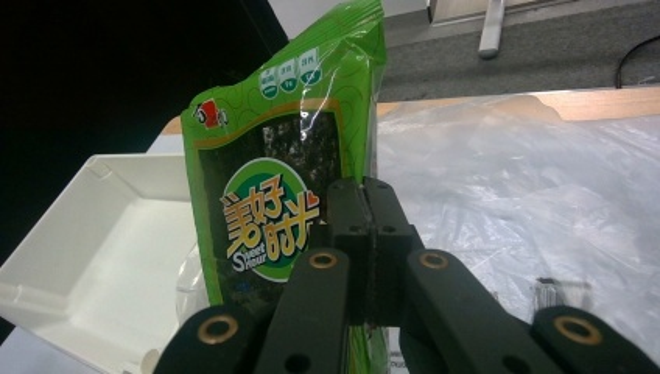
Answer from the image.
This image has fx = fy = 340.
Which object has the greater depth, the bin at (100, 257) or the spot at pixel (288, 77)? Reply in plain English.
Seen from the camera, of the bin at (100, 257) and the spot at pixel (288, 77) the further one is the bin at (100, 257).
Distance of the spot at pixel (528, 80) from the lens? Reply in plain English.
Seen from the camera, the spot at pixel (528, 80) lies at a depth of 1175 mm.
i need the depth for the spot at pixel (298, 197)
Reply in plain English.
The camera sees the spot at pixel (298, 197) at a depth of 130 mm.
